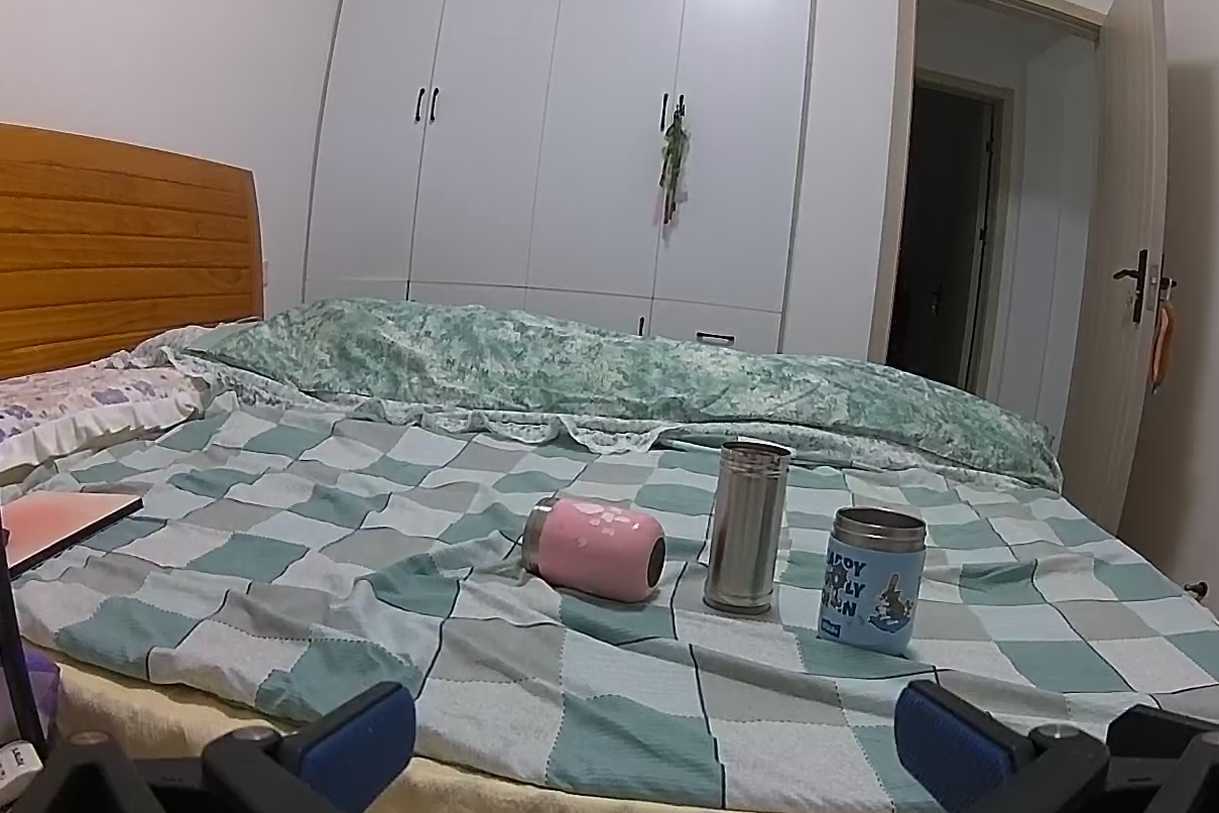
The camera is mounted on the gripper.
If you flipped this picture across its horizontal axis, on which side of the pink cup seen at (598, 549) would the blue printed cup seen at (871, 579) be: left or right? right
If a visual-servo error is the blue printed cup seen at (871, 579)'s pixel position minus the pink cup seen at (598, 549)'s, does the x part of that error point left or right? right
